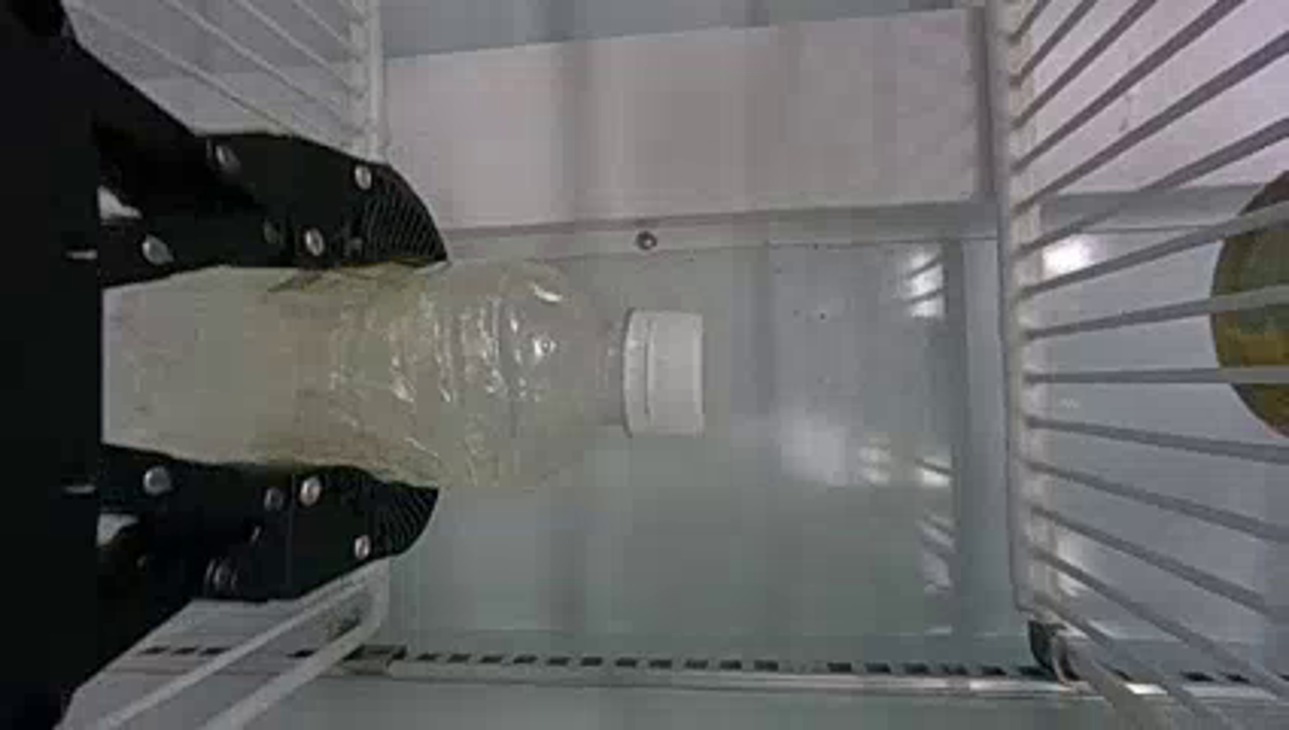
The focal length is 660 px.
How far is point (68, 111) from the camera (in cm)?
8.4
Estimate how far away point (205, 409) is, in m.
0.145
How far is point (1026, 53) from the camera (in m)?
0.260
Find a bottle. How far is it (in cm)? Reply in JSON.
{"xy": [442, 375], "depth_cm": 14.3}
